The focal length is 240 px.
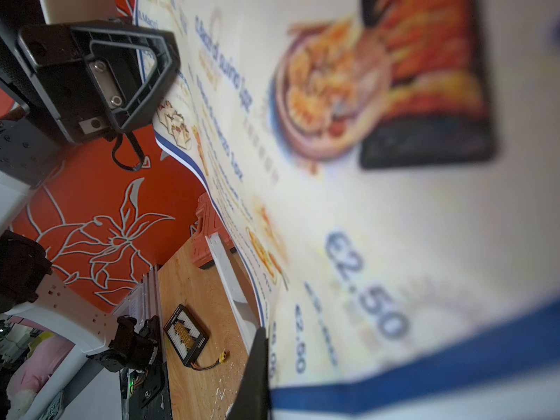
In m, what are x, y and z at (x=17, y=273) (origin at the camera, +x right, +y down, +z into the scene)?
(-0.386, 0.088, 0.329)

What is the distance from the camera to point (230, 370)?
1.521 feet

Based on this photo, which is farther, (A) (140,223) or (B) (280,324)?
(A) (140,223)

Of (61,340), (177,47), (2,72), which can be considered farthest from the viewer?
(61,340)

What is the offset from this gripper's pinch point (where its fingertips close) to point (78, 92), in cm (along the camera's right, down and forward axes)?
(-14.1, -12.7, 6.5)

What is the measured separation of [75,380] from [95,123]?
89.8 centimetres

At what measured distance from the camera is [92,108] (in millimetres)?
168

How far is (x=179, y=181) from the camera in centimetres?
77.3

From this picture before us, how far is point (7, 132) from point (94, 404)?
70.3 cm

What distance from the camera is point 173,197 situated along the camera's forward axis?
0.782 meters

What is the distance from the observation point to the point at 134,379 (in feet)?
1.873

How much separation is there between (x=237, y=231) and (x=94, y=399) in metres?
0.840

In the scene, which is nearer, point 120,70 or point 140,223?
point 120,70

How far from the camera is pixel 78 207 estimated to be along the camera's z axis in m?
0.656

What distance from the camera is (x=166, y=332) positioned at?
0.589 m

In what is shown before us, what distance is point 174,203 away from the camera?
0.791 meters

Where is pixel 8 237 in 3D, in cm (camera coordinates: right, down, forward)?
(-40.6, 3.8, 33.3)

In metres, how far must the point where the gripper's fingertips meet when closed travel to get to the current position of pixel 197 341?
0.519

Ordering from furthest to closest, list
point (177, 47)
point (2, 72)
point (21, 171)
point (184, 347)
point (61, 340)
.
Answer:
1. point (61, 340)
2. point (184, 347)
3. point (21, 171)
4. point (2, 72)
5. point (177, 47)

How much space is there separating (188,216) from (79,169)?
13.12 inches

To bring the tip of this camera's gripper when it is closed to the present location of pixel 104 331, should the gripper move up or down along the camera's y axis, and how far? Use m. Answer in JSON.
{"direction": "down", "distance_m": 0.184}

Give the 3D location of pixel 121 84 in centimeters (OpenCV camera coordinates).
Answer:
(-11.5, -8.5, 16.4)

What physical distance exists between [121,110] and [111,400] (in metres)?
0.733

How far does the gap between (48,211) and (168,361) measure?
0.508 metres

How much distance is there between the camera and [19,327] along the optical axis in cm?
104.9

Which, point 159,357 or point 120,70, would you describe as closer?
point 120,70

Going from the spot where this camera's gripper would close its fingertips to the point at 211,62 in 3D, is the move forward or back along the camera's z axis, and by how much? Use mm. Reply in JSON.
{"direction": "back", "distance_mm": 18}
